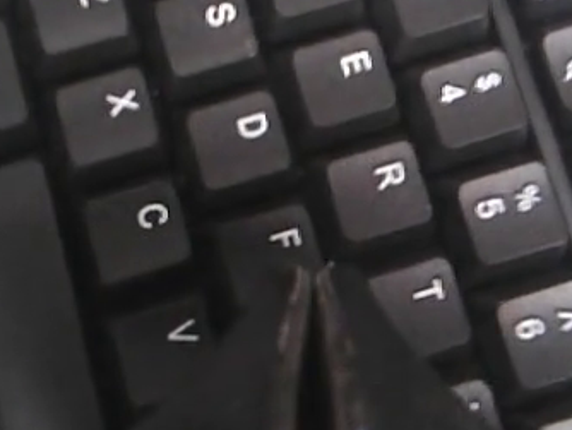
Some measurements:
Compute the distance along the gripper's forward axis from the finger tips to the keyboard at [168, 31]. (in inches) 1.4 inches along the approach axis.
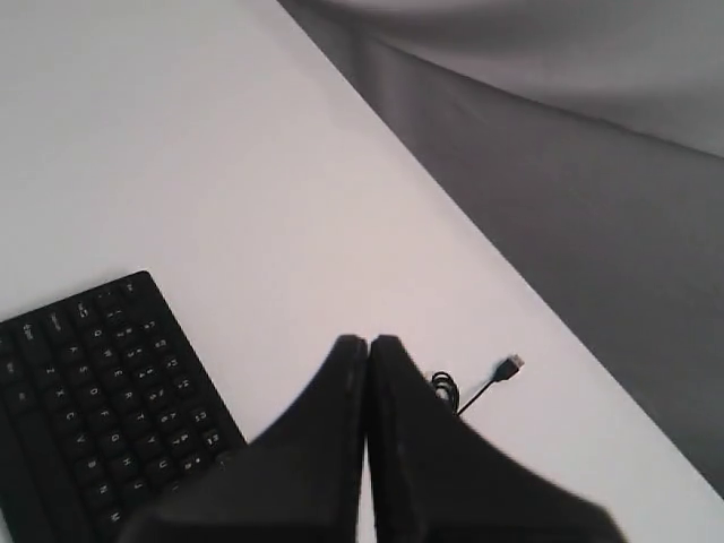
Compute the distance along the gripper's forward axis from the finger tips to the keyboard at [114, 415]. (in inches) 9.2 inches along the approach axis.
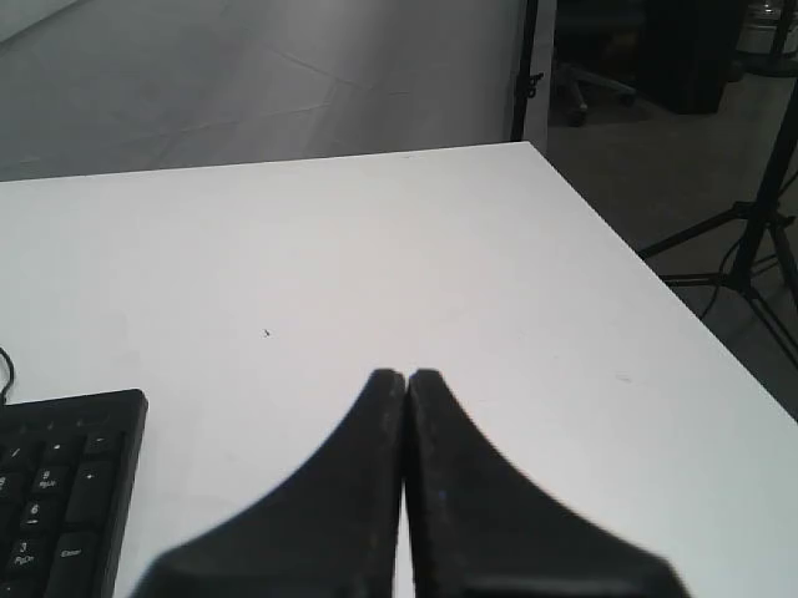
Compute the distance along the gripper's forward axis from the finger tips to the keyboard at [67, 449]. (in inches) 5.8 inches along the approach axis.
